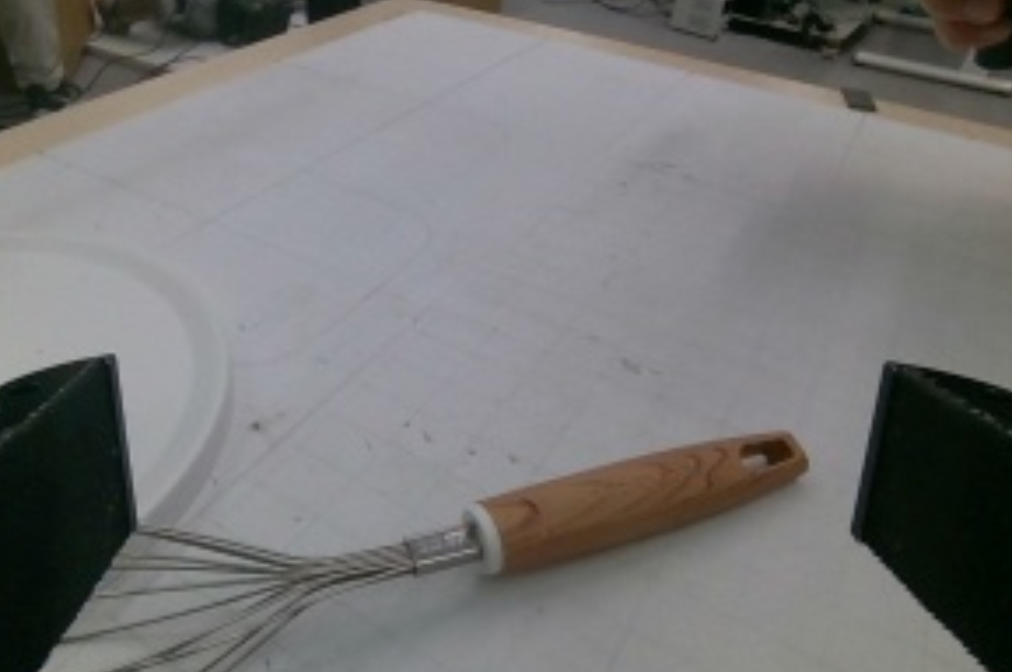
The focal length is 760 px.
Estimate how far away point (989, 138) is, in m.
0.535
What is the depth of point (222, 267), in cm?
34.2
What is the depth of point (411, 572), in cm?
21.0
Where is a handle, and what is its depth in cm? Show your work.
Pixel: (600, 509)
Endpoints: (629, 459), (649, 533)
Apparent span = √((649 − 629)² + (533 − 459)²) = 77 px
True span ≈ 2.3 cm
Distance = focal length × true span ÷ apparent span = 760 × 2.3 ÷ 77 = 22.7 cm
